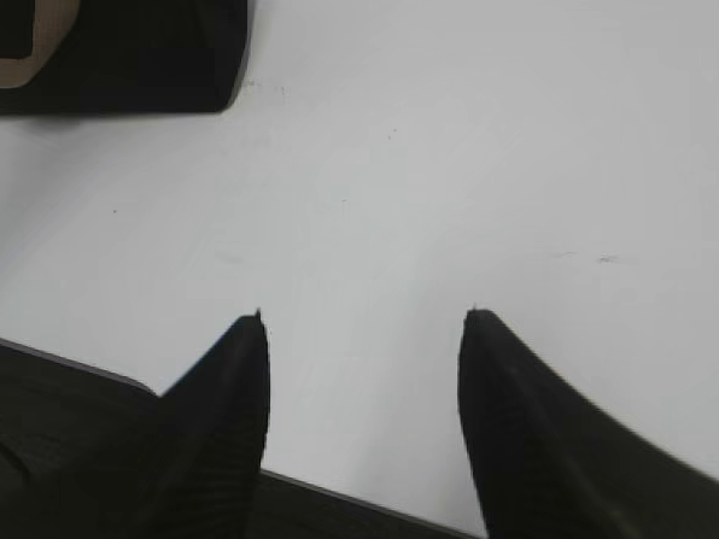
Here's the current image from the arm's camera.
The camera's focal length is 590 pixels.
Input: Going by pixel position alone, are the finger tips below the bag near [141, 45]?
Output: Yes
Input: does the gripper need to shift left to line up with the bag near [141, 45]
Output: Yes
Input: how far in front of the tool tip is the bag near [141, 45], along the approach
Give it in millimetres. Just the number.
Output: 313
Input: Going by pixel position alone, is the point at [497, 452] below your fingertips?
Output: Yes
